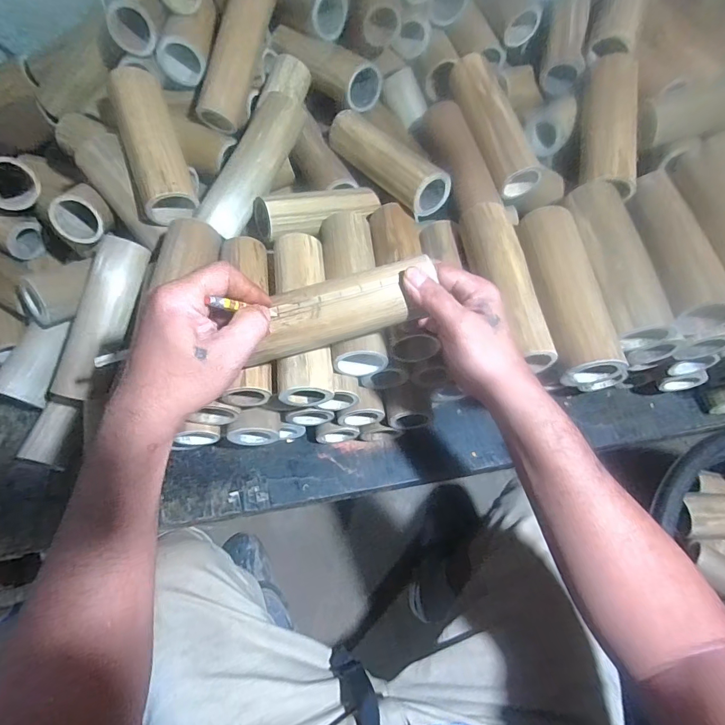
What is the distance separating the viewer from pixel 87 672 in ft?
0.779

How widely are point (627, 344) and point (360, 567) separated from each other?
0.760 meters

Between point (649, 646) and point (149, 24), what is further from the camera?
point (149, 24)

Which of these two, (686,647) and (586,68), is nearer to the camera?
(686,647)

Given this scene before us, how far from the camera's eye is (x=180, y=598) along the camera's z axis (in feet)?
1.569

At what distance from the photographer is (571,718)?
0.440 m

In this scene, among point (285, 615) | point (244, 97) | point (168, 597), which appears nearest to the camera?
point (168, 597)

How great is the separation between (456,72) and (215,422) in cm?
50.0

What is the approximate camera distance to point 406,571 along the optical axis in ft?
3.050

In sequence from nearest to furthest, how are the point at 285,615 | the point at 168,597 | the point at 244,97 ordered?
the point at 168,597 → the point at 244,97 → the point at 285,615

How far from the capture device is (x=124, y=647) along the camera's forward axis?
0.257 metres

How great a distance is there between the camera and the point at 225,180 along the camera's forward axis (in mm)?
479

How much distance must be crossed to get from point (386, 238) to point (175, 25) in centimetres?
39.3

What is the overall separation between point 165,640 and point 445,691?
0.307 meters

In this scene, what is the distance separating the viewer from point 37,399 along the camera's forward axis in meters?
0.494

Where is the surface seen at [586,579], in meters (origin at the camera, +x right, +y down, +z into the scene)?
(0.168, 0.163, 0.318)

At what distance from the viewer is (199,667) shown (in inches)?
17.49

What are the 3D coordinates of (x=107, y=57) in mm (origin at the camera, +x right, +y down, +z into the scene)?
(-339, -405, 563)

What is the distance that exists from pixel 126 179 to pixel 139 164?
4.1 cm

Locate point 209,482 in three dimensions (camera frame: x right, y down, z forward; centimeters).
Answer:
(-18.7, 14.8, 51.9)

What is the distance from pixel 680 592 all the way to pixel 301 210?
1.542ft

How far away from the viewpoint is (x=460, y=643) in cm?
50.1

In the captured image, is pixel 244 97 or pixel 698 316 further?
pixel 244 97
